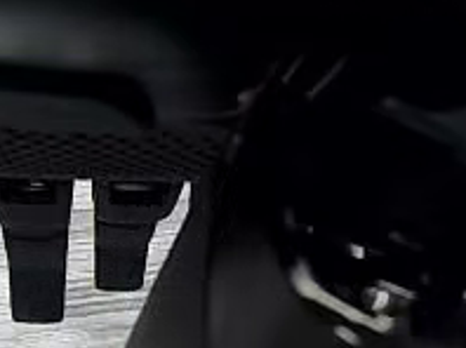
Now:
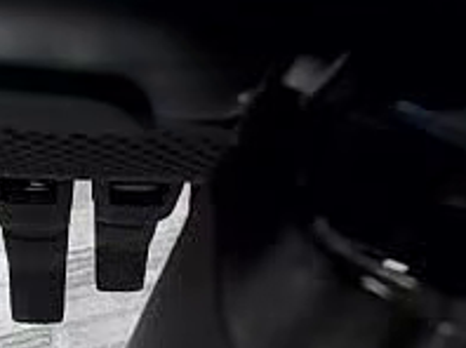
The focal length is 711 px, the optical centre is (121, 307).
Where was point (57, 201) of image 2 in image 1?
on the gripper
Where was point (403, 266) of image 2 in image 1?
on the gripper
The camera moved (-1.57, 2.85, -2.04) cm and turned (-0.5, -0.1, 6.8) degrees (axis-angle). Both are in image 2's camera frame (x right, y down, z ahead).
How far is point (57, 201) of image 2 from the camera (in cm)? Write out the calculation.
Same point in image 1: it moves with the camera, so can't triangulate
Estimated depth ≈ 11.4 cm
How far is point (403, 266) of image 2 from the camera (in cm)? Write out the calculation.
Same point in image 1: it moves with the camera, so can't triangulate
Estimated depth ≈ 6.1 cm
